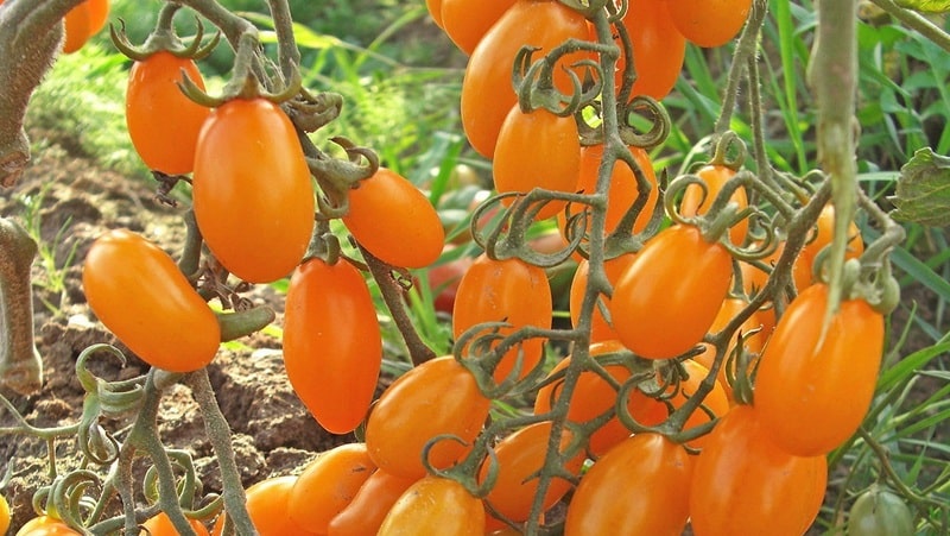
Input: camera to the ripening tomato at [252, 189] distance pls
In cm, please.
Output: approximately 41.0 cm
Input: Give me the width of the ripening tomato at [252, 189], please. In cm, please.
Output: approximately 2.6 cm
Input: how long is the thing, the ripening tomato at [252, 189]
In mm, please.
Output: approximately 41 mm
